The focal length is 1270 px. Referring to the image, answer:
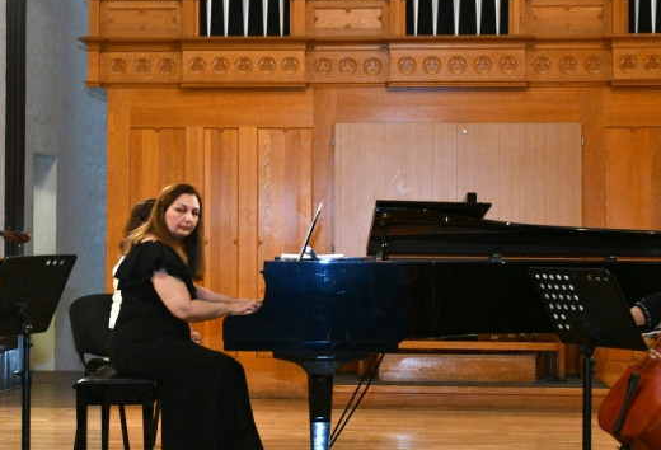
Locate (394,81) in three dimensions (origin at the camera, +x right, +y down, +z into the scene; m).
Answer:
(0.43, -0.96, 8.52)

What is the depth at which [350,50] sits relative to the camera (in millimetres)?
8597

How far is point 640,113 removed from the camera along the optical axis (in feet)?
28.0

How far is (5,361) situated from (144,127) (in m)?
1.81

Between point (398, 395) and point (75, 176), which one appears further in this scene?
point (75, 176)

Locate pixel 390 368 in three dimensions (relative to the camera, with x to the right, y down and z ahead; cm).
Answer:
(40, 94, 846)

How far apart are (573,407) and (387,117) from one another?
7.40 feet

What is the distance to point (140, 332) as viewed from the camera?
5.32 m

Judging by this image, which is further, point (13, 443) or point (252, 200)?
point (252, 200)

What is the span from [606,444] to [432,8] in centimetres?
337

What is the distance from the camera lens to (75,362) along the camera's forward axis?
9.64 meters

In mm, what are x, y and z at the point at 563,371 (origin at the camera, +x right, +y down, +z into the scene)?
(1555, 977, 8585)

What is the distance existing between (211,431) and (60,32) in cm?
502

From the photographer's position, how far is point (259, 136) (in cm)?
864

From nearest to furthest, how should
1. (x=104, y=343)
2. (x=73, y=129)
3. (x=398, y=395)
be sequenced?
(x=104, y=343) < (x=398, y=395) < (x=73, y=129)

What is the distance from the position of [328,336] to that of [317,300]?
147 millimetres

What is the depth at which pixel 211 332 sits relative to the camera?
8700 mm

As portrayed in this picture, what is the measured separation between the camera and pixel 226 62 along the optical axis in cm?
856

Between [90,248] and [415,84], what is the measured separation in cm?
293

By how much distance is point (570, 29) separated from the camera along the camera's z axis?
853 cm

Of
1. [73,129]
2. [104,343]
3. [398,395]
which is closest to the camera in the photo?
[104,343]

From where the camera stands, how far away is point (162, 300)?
5258mm

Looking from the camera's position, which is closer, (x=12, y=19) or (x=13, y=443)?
(x=13, y=443)
